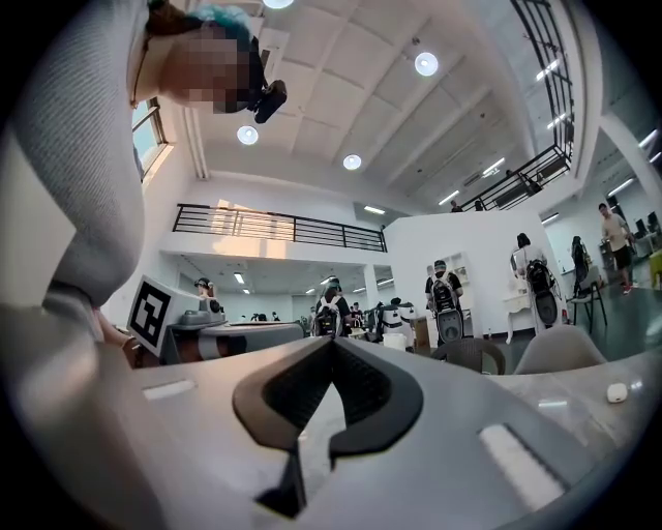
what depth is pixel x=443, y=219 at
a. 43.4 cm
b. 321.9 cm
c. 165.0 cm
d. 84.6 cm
b.

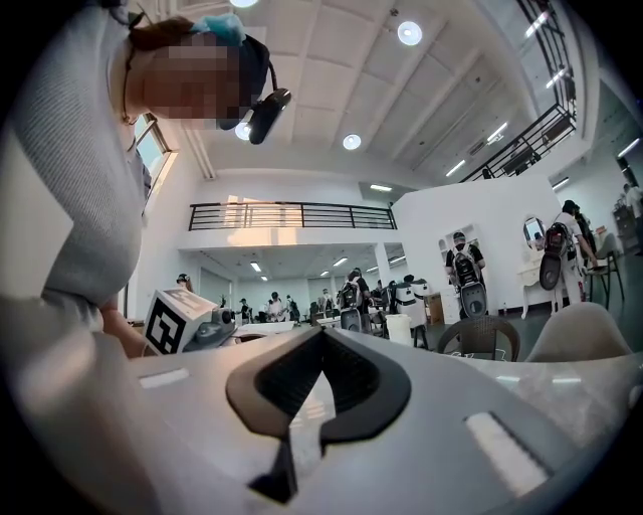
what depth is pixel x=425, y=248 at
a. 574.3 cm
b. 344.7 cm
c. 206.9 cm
b.

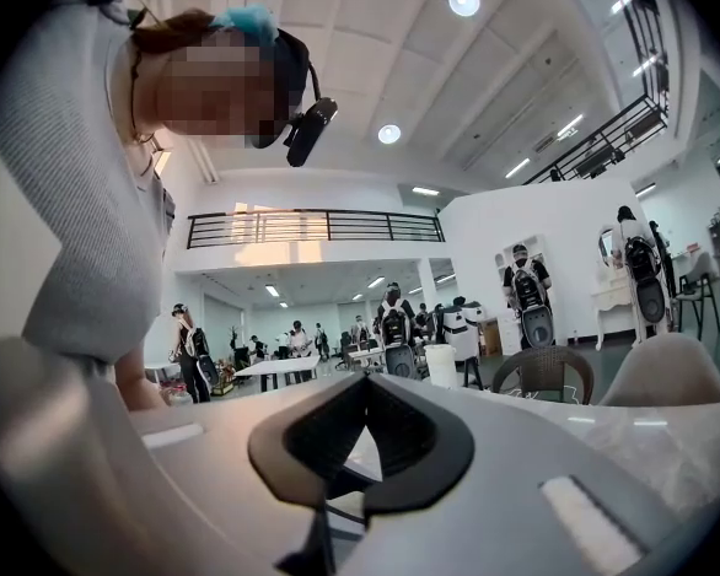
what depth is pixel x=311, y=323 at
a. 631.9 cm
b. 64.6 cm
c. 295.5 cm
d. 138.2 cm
a.

